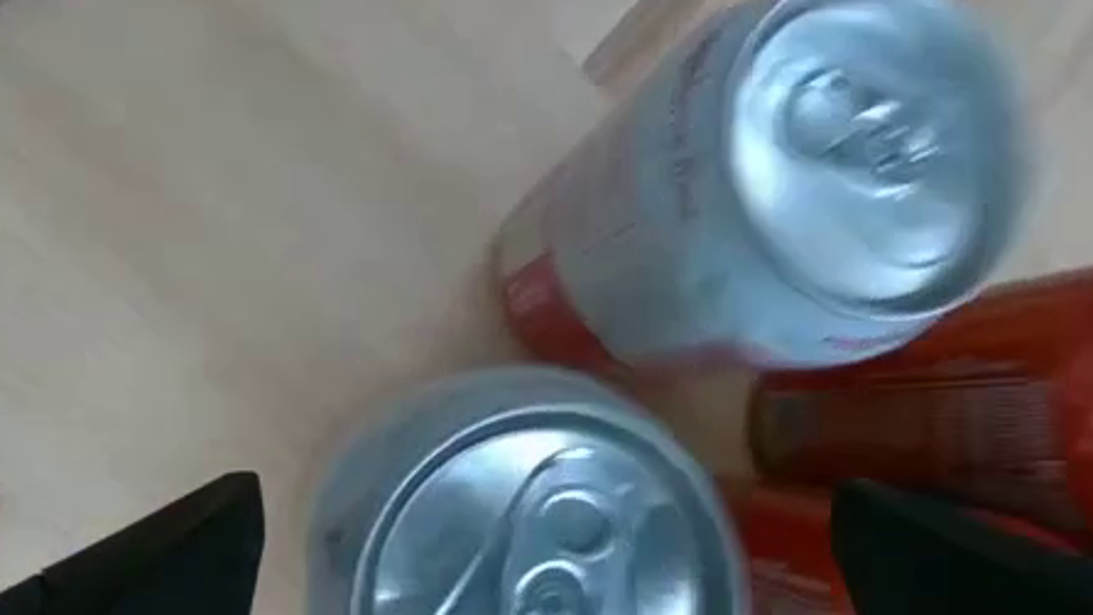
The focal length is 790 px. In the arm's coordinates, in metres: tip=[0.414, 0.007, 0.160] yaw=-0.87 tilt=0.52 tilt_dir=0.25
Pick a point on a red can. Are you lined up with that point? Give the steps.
Red can: pixel (1062, 410)
Where the gripper would land: (569, 503)
Offset right in the picture ≈ 0.099 m
Offset up in the picture ≈ 0.015 m
Picture right, in the arm's axes = (cos(yaw), sin(yaw)) = (cos(-0.87), sin(-0.87)) = (0.645, -0.764)
Picture up, in the arm's axes = (-sin(yaw), cos(yaw)) = (0.764, 0.645)
Move = offset right · picture right + offset up · picture up = 0.099 · (0.645, -0.764) + 0.015 · (0.764, 0.645) = (0.075, -0.066) m
New position = tip + move = (0.414, 0.007) + (0.075, -0.066) = (0.489, -0.059) m
Length of the move = √(0.075² + (-0.066)²) = 0.100 m
Lined up (within 0.02 m)? 0.100 ≥ 0.02, so no
